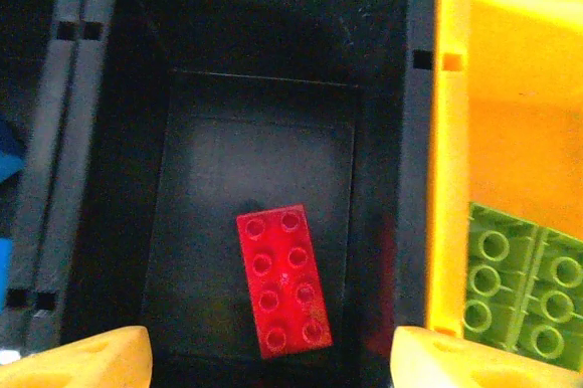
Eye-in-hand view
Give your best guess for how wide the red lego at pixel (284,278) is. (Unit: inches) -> 1.3 inches
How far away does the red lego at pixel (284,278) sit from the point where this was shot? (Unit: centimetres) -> 17.5 centimetres
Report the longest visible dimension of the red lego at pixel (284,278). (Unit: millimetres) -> 64 millimetres
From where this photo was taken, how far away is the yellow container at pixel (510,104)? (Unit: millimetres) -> 207 millimetres
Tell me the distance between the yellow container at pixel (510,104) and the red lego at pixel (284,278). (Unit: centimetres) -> 15.1 centimetres
